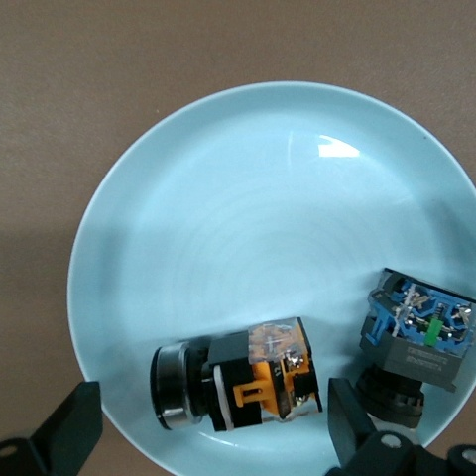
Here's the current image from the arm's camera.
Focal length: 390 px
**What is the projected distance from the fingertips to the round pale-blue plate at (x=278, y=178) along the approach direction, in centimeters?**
1.6

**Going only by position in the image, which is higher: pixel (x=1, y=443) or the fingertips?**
The fingertips

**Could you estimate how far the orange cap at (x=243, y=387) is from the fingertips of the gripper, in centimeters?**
1.9

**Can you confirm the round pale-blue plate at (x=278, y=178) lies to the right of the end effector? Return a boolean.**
True

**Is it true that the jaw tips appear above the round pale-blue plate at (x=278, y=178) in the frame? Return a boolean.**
False

